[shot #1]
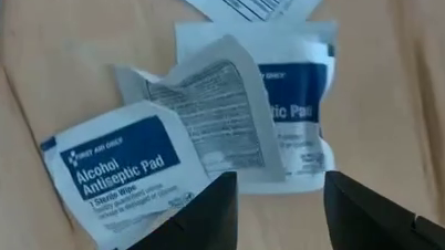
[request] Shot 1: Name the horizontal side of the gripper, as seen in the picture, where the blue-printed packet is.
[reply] left
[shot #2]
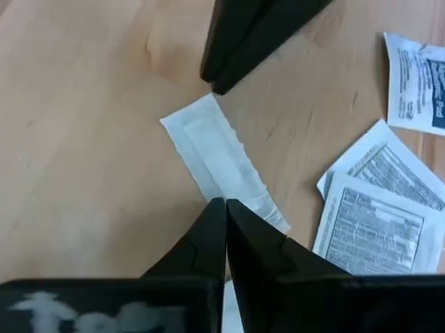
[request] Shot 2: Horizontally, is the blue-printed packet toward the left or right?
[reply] right
